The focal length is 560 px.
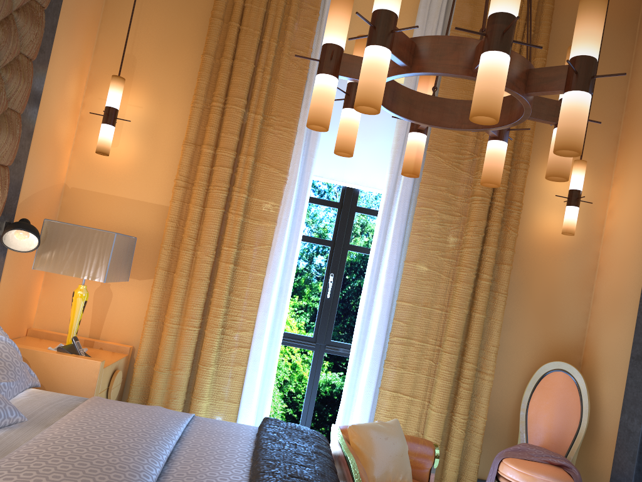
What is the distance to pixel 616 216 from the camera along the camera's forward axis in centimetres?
403

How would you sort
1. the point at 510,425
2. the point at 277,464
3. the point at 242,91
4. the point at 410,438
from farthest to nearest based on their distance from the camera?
1. the point at 510,425
2. the point at 242,91
3. the point at 410,438
4. the point at 277,464

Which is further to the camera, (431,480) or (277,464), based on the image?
(431,480)

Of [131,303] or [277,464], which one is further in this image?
[131,303]

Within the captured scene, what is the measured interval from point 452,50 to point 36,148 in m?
2.65

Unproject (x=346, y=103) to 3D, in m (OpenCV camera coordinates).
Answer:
(0.11, -0.65, 2.44)

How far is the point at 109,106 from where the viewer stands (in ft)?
12.1

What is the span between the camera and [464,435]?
12.6 feet

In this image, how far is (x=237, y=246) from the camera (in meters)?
3.82

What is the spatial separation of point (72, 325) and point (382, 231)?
6.94ft

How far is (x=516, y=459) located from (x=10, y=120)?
11.6ft

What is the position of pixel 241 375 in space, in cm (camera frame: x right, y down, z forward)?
(-55, 84, 379)

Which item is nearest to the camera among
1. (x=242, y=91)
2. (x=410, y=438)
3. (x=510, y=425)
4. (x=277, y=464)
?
(x=277, y=464)

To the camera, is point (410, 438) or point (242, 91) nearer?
point (410, 438)

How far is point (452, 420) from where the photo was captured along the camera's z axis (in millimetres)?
3855

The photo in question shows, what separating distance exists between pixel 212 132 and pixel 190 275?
977 mm

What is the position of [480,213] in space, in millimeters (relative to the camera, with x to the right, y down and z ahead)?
(1109, -271, 3862)

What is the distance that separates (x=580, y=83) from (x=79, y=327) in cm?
342

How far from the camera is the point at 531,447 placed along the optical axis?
3662 mm

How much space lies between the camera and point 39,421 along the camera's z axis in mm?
2475

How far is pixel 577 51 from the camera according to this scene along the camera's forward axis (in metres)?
1.82

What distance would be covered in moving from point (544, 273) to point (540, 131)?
106cm

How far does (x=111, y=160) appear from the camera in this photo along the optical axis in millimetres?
3915
